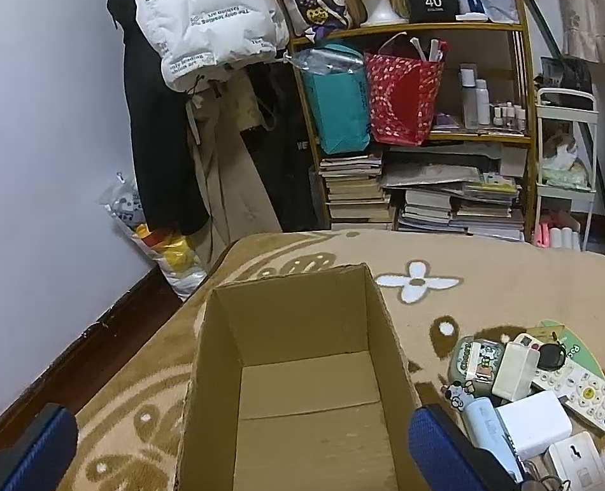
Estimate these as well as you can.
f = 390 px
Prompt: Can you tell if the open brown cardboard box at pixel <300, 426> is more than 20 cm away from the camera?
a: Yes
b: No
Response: a

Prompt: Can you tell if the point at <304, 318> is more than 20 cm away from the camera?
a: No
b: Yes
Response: b

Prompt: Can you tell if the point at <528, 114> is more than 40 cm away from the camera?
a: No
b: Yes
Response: b

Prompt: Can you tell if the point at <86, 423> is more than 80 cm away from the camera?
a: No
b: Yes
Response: a

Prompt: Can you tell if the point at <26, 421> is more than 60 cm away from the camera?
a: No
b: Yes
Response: b

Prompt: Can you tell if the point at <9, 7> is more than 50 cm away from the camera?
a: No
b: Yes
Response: b

